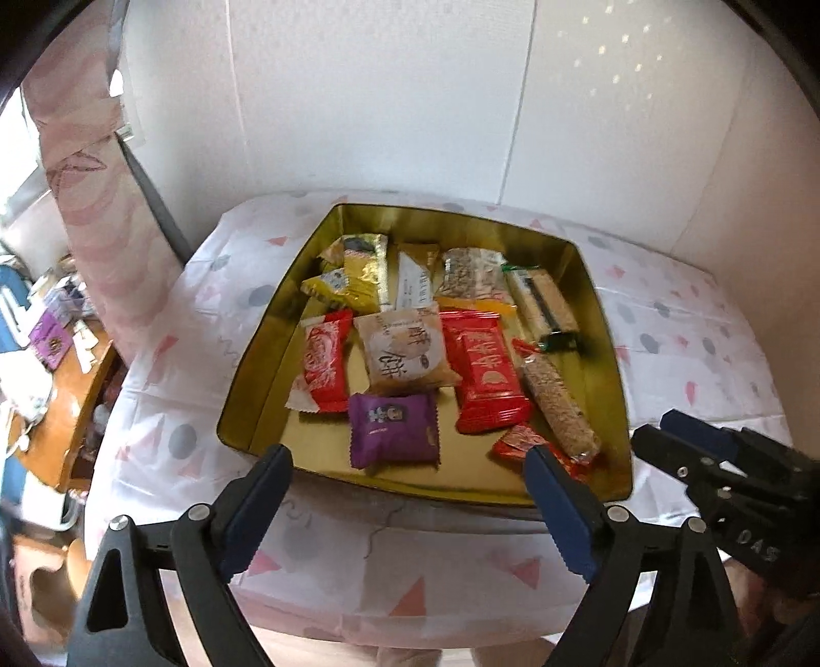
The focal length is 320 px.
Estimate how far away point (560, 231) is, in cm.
41.6
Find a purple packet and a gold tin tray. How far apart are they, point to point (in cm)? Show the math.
Purple packet: pixel (393, 430), depth ≈ 19.8 cm
Gold tin tray: pixel (610, 390), depth ≈ 21.5 cm
Difference across the image ≈ 17.4 cm
Depth difference = 21.5 - 19.8 = 1.7 cm
Total distance = √(difference across the image² + depth difference²) = √(17.4² + 1.7²) = 17.5 cm
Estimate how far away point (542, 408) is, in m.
0.23
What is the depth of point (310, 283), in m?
0.28
